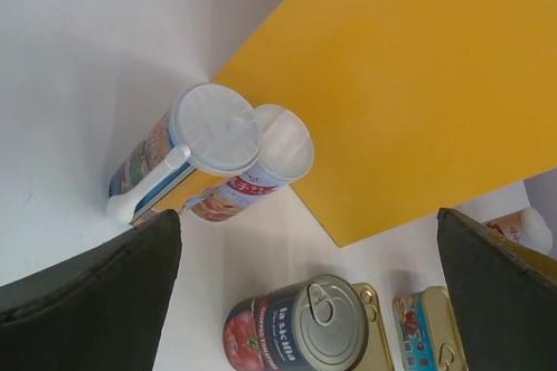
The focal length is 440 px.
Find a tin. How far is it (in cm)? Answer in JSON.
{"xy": [304, 329], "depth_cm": 31.4}
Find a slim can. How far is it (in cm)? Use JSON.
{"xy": [284, 161], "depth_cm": 34.3}
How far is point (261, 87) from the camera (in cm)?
44.6
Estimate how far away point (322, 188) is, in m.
0.47
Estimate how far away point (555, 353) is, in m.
0.07
